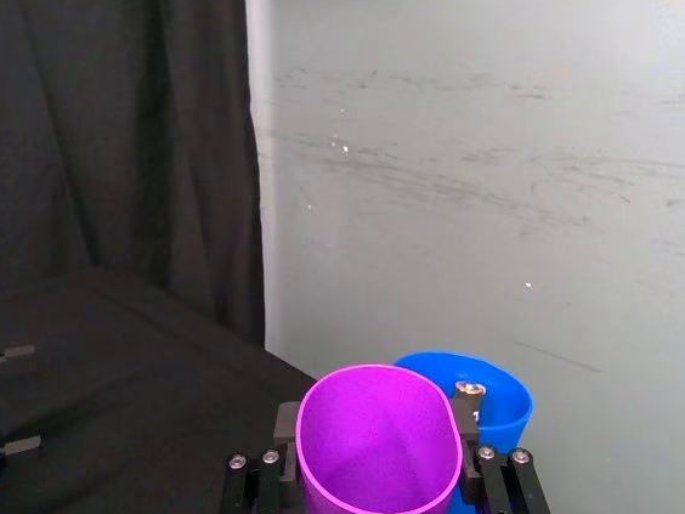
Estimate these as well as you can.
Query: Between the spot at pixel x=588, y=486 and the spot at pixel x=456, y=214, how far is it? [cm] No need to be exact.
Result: 42 centimetres.
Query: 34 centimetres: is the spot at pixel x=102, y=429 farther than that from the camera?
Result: Yes.
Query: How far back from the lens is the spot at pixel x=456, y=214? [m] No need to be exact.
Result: 0.67 metres.
